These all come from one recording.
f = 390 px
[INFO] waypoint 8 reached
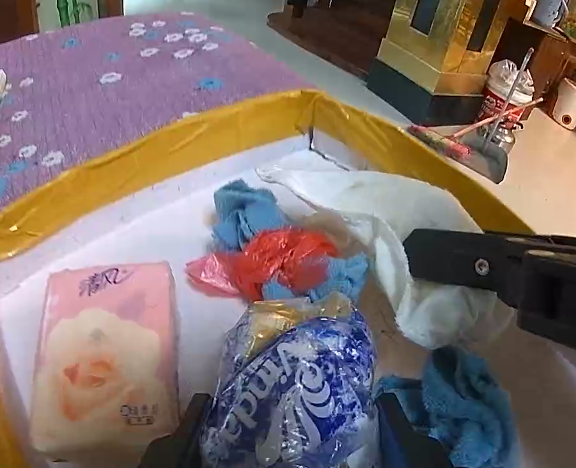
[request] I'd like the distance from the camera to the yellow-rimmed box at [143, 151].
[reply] 7.5 inches.
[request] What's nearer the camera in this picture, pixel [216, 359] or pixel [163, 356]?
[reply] Pixel [163, 356].
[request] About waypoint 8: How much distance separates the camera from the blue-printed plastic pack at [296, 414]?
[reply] 3.5 inches.
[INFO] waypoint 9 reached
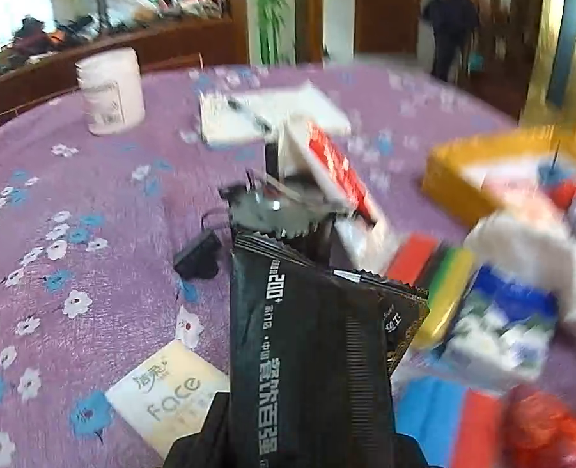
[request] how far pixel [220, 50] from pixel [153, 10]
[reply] 10.6 inches.
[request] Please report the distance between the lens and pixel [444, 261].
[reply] 9.0 inches.
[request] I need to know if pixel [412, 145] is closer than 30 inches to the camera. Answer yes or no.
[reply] Yes.
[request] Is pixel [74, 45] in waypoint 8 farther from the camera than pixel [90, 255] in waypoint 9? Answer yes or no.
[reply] Yes.
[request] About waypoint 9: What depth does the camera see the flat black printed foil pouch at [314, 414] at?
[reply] 3.2 inches.
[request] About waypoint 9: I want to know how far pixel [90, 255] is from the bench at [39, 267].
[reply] 1.8 inches.
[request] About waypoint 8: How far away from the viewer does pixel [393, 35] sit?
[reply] 75.5 inches.
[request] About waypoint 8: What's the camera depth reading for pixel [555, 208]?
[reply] 68.2 inches.
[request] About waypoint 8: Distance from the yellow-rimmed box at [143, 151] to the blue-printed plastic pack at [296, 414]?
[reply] 6.0 inches.
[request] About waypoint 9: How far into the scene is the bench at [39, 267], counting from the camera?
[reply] 10.4 inches.
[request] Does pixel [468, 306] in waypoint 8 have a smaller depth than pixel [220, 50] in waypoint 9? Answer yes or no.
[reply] Yes.
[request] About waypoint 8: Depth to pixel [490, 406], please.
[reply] 4.2 inches.
